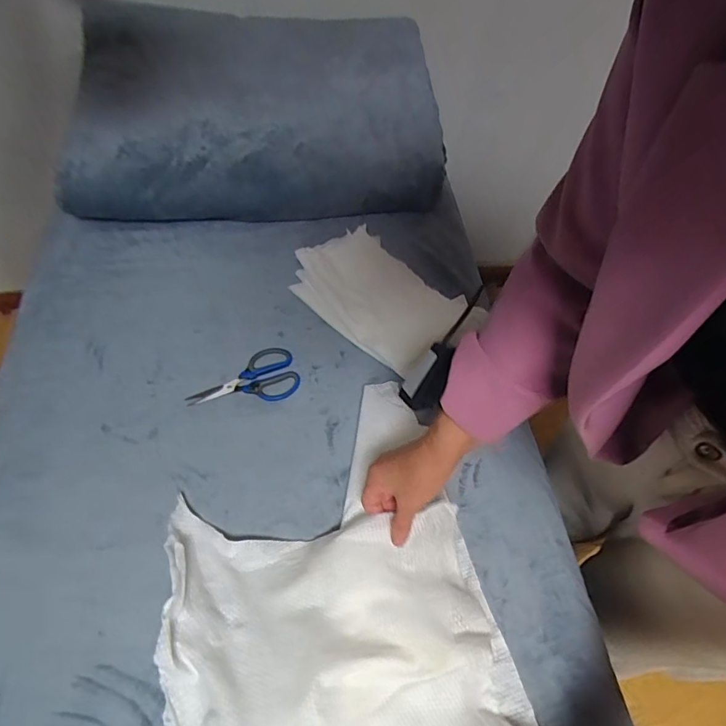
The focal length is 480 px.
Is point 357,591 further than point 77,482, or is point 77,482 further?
point 77,482

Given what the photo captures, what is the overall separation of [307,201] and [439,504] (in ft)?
1.654

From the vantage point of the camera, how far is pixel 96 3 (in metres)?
0.743

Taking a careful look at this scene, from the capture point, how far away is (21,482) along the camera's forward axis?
53.0 cm

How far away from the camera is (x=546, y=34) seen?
1.123m

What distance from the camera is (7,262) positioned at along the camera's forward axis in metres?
1.219

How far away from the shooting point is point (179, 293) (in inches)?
27.13

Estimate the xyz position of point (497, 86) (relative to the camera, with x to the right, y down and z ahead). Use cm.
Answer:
(32.6, -67.1, 117.4)

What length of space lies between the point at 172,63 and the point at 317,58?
220 millimetres

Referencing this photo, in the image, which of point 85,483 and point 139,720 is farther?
point 85,483

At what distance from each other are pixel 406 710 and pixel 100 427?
0.458 meters

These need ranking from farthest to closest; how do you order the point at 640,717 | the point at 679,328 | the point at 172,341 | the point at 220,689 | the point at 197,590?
the point at 640,717
the point at 172,341
the point at 197,590
the point at 220,689
the point at 679,328

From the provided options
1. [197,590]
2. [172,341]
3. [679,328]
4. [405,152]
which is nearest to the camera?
[679,328]

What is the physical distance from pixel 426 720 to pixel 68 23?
3.797 feet

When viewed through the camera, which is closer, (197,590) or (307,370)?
(197,590)

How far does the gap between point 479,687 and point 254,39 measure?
930 mm

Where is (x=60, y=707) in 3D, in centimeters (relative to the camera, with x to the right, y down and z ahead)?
(-28.1, 32.0, 43.6)

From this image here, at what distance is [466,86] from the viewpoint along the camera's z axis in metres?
1.127

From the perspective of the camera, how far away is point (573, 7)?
3.612 ft

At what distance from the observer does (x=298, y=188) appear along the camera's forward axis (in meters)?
0.737

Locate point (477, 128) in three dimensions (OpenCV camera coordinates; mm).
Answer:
(291, -599, 1233)

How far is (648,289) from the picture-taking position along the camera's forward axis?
25.0 centimetres

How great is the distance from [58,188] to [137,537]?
48.0 centimetres
